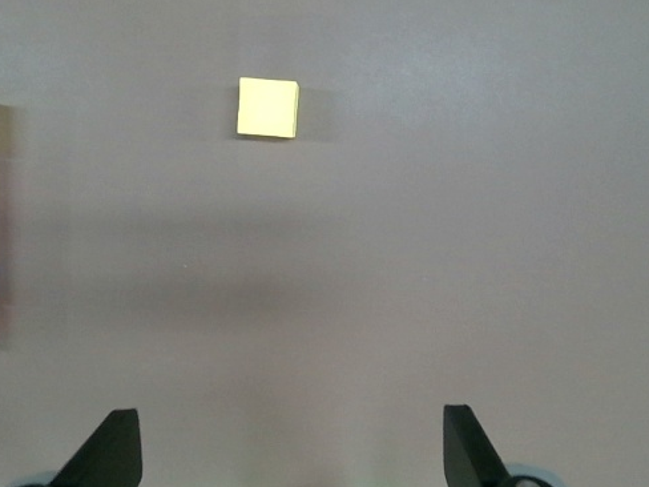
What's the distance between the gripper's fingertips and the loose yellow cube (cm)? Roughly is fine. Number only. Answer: 44
